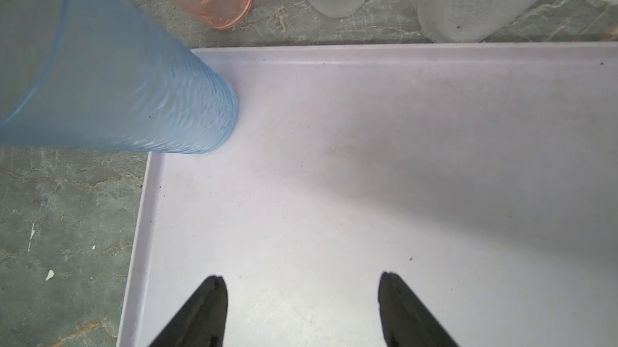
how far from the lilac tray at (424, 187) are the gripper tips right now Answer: 12.4 cm
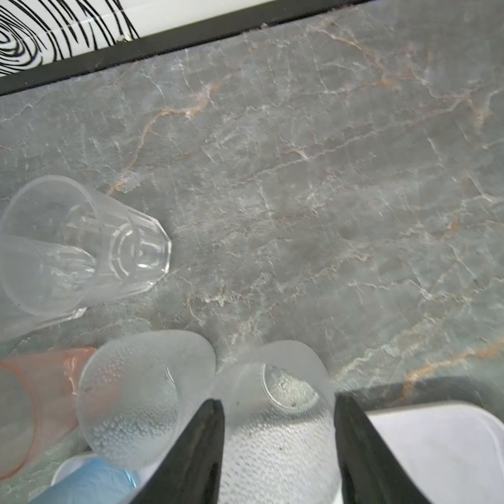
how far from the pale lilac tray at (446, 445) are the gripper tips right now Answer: 18.3 cm
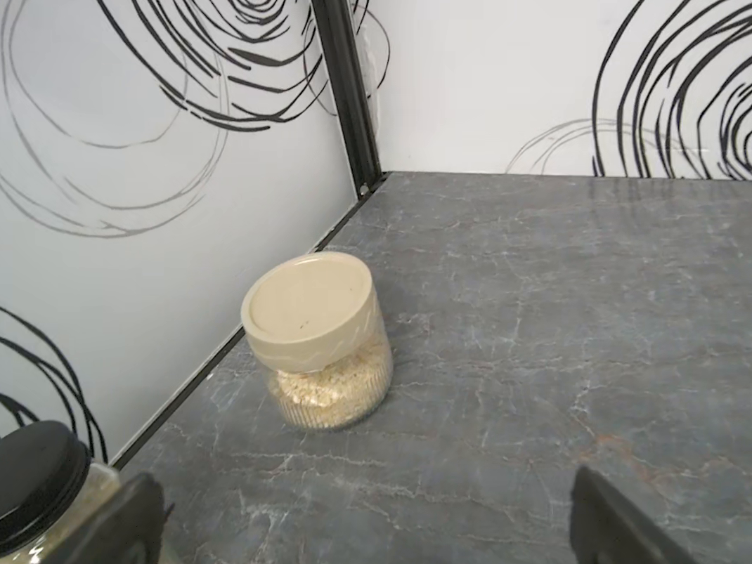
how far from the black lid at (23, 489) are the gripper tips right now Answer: 14.1 cm
